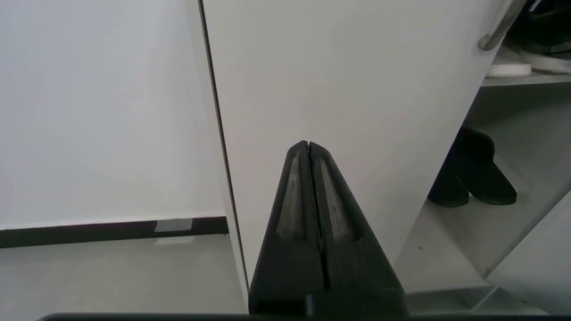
depth reading for the point at x=355, y=56 - 0.24 meters
far object the point at x=382, y=157 vs the point at x=120, y=176 - the point at x=120, y=176
sensor-to-point at x=42, y=244 distance - 0.74 meters
depth difference (the point at x=86, y=208 farther than the point at x=412, y=219) - 0.29 meters
the point at x=471, y=257 depth value - 0.58 meters
